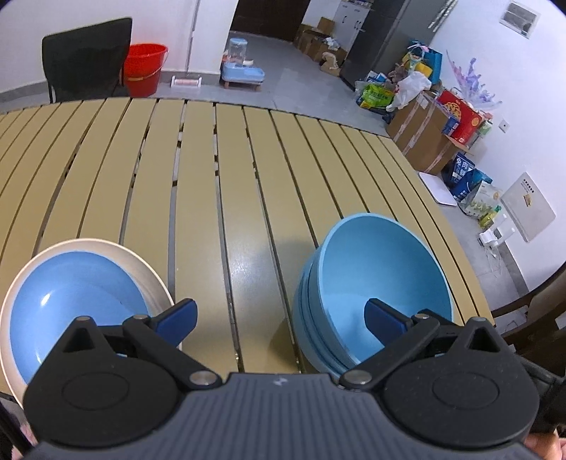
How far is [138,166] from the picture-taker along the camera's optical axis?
0.318 metres

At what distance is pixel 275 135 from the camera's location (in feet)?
1.497

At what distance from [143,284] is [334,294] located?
0.177 metres

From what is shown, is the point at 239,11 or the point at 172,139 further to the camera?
the point at 239,11

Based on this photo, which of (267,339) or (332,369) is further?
(267,339)

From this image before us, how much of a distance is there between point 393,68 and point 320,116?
1.235m

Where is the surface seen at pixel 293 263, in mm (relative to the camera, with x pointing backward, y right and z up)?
(-306, 12, -31)

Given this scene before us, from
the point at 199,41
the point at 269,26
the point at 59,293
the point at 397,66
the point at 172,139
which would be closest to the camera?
the point at 59,293

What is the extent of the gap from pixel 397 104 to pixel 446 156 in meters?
0.544

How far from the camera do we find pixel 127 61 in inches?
38.58

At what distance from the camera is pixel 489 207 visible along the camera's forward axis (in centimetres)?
153.8

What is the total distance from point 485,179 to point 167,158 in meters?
2.025

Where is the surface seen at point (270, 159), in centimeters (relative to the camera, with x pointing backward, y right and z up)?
(-41.0, -2.0, 12.4)

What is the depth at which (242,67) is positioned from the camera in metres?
1.519

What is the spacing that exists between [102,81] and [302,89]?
1.622 m

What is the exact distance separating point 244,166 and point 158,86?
1.504 m

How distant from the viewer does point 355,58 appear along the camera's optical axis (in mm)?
2276

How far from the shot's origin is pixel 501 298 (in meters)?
1.224

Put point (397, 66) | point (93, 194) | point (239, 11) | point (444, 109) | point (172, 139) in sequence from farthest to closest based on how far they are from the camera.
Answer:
point (239, 11) > point (397, 66) > point (444, 109) > point (172, 139) > point (93, 194)

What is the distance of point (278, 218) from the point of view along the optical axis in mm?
339

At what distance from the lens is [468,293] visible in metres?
0.377

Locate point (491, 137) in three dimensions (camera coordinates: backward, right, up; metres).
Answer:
(-1.510, 1.671, 0.791)

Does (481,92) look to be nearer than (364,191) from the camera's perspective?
No
